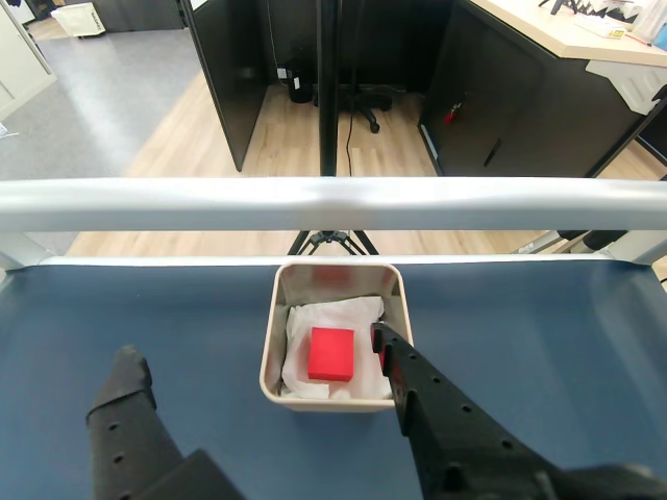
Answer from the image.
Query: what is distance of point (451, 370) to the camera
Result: 22.7 centimetres
